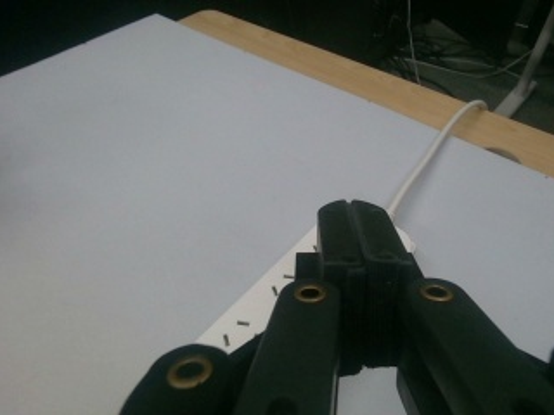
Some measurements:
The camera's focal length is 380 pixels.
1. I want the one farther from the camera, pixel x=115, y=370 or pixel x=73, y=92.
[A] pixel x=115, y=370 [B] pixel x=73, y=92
B
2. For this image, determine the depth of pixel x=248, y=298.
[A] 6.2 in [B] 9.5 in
B
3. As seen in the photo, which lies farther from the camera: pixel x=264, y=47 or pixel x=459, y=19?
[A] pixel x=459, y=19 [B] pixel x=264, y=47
A
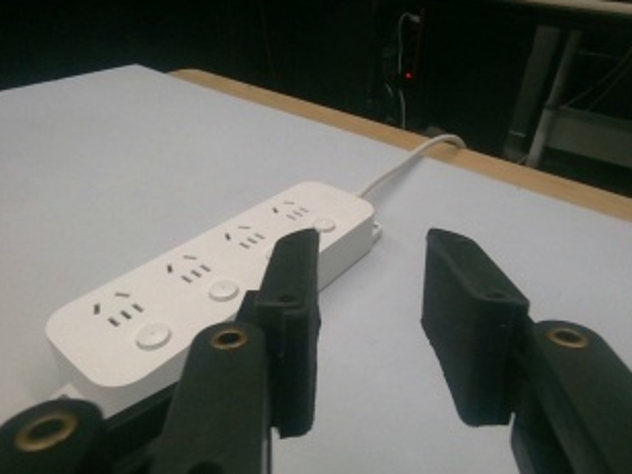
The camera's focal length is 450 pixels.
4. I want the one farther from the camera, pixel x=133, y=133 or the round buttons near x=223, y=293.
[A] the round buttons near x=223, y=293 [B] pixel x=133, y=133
B
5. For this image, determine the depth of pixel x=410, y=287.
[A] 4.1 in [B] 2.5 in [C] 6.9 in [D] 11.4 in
D
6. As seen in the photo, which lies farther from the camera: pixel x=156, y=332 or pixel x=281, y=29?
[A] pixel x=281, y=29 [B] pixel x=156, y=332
A
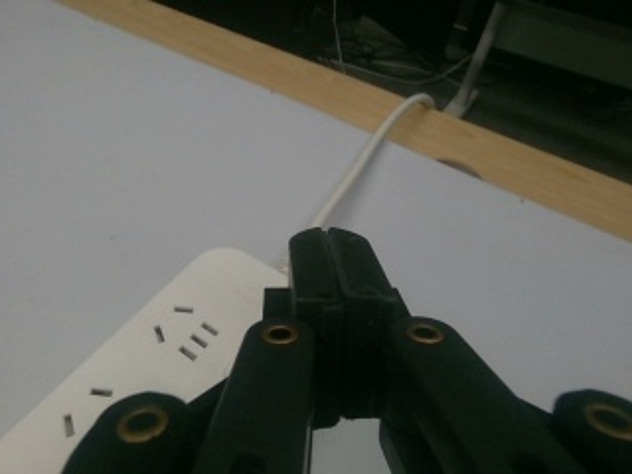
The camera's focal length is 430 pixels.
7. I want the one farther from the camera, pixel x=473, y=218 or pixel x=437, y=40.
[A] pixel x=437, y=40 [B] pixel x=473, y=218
A
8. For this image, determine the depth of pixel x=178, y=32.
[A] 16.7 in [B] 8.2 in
A
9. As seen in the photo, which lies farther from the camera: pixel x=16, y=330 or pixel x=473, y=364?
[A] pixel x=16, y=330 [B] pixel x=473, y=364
A
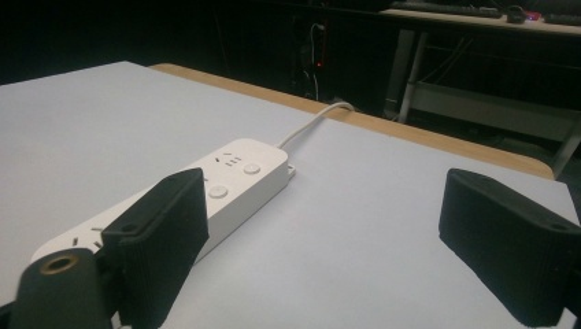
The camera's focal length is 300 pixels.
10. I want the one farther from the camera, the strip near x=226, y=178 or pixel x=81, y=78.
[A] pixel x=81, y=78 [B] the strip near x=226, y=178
A
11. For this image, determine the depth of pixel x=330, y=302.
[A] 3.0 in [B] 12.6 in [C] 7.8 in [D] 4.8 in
C
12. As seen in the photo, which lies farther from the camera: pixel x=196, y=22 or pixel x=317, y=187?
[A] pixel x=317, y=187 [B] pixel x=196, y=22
B
